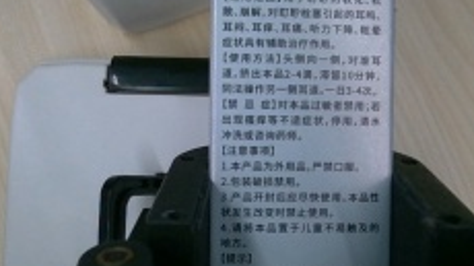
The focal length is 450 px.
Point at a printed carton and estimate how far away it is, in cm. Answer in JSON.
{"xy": [303, 108], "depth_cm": 8.7}
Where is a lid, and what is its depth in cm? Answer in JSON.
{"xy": [91, 157], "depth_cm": 24.8}
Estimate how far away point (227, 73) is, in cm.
8.7
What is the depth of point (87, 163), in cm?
24.8
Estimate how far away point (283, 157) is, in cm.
8.7
